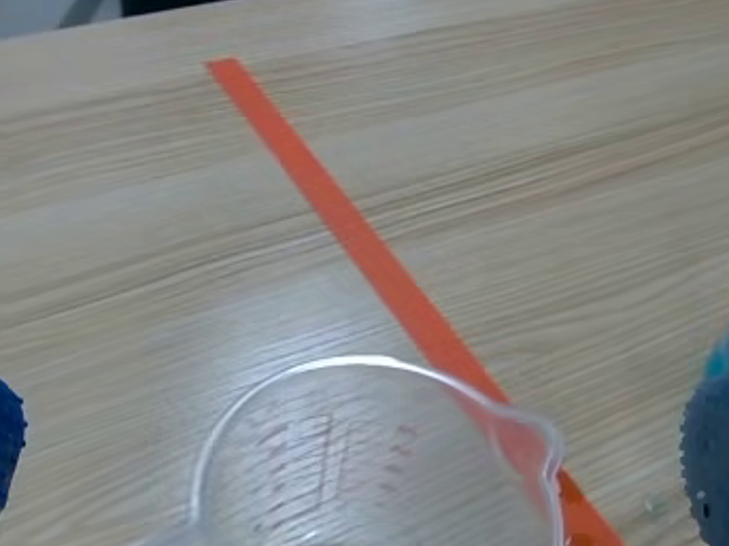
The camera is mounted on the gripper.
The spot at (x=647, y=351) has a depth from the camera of 0.383 m.
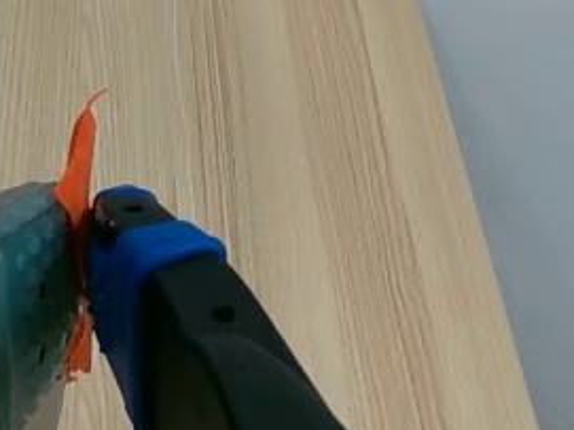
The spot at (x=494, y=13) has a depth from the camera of 0.780 m.
